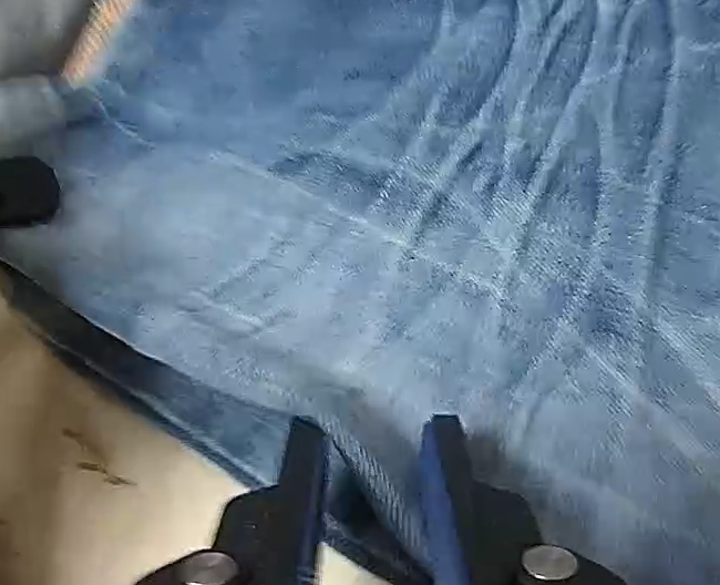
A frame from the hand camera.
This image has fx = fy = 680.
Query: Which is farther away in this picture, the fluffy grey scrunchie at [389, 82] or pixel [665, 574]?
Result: I can't see the fluffy grey scrunchie here.
